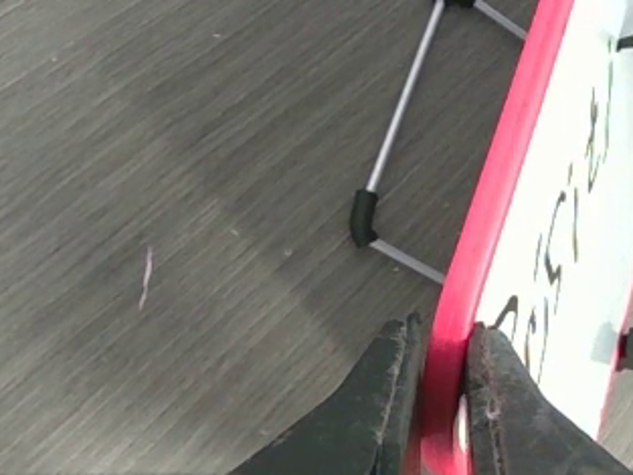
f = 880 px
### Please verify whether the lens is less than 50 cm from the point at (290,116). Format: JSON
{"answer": true}

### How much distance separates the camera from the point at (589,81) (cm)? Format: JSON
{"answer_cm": 19.1}

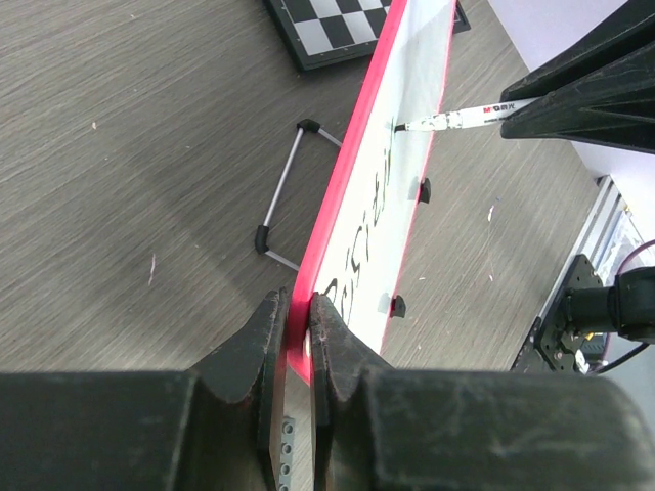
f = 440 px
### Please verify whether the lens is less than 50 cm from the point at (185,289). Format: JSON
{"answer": true}

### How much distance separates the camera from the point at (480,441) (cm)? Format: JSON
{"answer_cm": 3.1}

